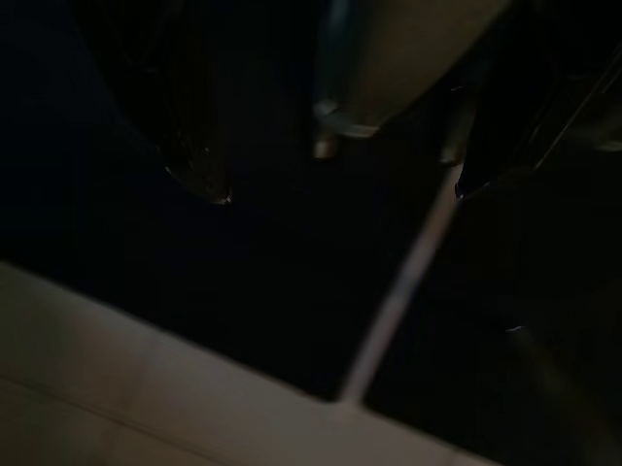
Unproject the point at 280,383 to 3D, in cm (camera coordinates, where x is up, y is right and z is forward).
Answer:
(-20.9, -4.8, 56.9)

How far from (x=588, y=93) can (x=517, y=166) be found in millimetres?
20

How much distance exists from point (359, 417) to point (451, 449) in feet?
0.491

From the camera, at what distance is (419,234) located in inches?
21.64

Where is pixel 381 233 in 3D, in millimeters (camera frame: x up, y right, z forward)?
(12, 96, 548)

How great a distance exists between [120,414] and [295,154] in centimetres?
46.0

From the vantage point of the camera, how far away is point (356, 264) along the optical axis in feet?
1.809

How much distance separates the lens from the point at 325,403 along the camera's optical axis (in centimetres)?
57.3

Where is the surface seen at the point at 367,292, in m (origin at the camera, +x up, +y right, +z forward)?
(-0.073, 0.078, 0.556)

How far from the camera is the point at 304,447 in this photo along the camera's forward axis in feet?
1.909

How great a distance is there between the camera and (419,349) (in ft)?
1.857

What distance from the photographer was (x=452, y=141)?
1.754 ft

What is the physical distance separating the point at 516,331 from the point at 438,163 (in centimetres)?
27.0

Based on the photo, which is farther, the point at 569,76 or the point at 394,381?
the point at 394,381

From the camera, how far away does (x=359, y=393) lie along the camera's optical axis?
1.877ft

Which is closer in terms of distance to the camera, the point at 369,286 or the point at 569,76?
the point at 569,76

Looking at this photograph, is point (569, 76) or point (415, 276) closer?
point (569, 76)

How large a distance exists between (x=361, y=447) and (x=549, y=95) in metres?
0.614

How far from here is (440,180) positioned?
54.2 cm

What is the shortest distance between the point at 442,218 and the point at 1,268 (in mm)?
628

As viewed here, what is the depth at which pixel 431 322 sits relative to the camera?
562mm
